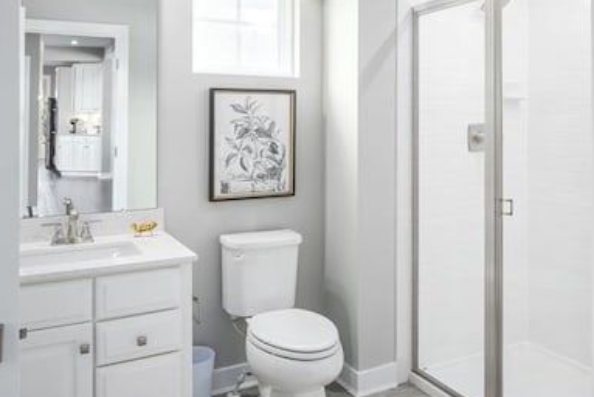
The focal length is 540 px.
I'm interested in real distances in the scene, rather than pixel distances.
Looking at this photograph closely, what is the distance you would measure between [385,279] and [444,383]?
0.58 meters

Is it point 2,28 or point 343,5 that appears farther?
point 343,5

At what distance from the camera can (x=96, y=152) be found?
8.14ft

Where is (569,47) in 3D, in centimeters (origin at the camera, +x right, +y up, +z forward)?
(119, 66, 236)

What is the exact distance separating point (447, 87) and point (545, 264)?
0.97 metres

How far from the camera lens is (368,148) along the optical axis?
8.96ft

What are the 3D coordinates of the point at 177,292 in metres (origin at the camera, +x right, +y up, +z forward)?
(-0.46, -0.36, 2.13)

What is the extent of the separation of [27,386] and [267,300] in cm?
112

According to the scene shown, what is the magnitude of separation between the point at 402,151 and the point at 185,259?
4.31ft

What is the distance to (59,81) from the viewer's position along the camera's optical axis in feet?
7.77

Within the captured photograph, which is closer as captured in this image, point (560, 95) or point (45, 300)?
point (45, 300)

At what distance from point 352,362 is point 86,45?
2007 mm

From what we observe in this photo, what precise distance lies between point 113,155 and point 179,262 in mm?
710

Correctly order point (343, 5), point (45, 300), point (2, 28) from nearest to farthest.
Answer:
point (2, 28)
point (45, 300)
point (343, 5)

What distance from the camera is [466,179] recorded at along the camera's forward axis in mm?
2672

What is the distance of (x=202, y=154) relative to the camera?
2.73m

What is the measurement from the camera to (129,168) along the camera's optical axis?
2522 mm

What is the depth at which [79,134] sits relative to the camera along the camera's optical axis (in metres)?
2.44

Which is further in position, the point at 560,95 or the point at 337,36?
the point at 337,36

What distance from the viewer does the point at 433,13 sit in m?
2.70

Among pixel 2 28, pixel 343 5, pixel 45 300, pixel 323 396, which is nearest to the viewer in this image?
pixel 2 28

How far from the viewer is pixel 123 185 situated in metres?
2.52

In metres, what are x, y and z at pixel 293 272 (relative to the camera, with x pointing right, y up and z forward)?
(-0.02, -0.37, 2.73)
